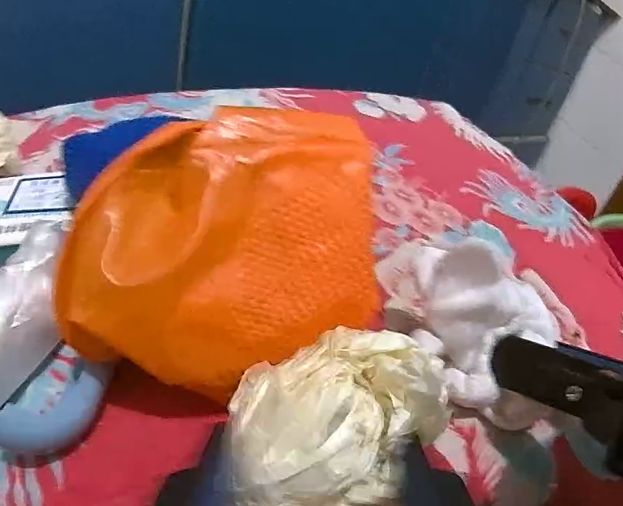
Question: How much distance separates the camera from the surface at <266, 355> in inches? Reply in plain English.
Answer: The distance from the camera to the surface at <266, 355> is 4.7 in.

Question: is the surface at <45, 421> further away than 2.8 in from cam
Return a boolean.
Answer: true

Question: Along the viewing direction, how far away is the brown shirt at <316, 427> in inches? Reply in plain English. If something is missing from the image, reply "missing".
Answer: missing

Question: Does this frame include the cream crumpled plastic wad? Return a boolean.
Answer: true

